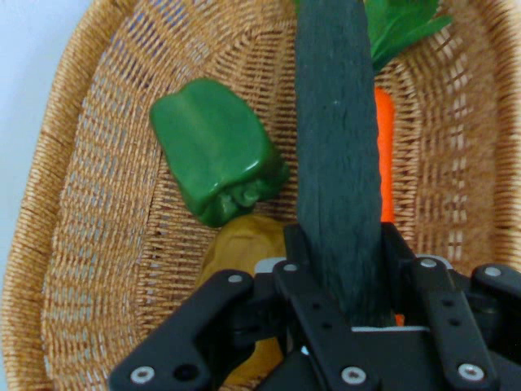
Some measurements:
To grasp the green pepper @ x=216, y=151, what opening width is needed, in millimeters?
57 mm

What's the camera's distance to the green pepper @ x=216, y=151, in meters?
0.267 m

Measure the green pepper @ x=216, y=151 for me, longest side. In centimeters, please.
8.2 cm

